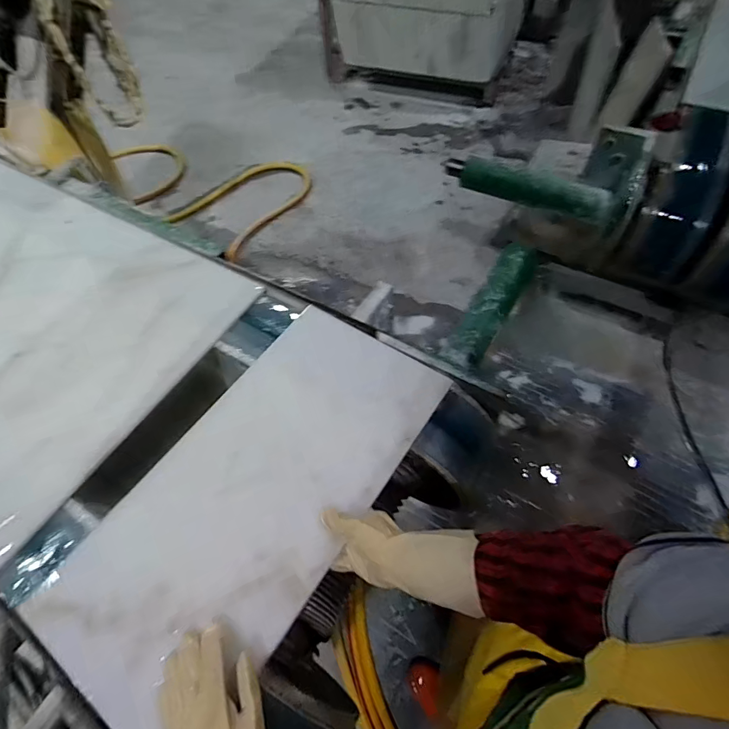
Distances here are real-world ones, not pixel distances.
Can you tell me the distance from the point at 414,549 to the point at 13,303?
89.7cm

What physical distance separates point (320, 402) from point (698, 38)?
159.2cm

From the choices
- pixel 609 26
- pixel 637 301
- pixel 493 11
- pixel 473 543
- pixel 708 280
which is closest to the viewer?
pixel 473 543

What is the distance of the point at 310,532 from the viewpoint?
0.576m

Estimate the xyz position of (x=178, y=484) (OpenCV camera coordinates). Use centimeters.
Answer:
(-27.1, 17.5, 61.9)

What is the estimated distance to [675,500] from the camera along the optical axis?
4.181 ft

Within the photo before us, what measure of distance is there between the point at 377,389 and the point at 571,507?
96.3 cm

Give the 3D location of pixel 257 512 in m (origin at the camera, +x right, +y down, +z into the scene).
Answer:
(-0.150, 0.207, 0.593)

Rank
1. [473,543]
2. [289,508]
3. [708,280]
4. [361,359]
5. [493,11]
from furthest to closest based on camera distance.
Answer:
[493,11], [708,280], [361,359], [289,508], [473,543]

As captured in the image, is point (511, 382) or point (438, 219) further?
point (438, 219)

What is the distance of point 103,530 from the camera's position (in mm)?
604

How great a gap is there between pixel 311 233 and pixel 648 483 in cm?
166.1

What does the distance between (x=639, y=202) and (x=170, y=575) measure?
1.213 meters

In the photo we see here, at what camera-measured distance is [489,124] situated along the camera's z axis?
2383 millimetres

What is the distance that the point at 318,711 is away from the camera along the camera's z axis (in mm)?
514

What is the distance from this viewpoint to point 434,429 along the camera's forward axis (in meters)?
0.676

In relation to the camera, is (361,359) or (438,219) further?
(438,219)

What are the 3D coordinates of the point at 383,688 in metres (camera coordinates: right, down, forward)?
(0.048, 0.836, 1.096)

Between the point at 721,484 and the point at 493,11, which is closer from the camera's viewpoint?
the point at 721,484

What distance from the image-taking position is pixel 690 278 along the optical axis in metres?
1.076

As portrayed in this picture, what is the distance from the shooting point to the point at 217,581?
0.546 m

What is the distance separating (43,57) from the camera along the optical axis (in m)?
1.094

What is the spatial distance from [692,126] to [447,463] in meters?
1.096
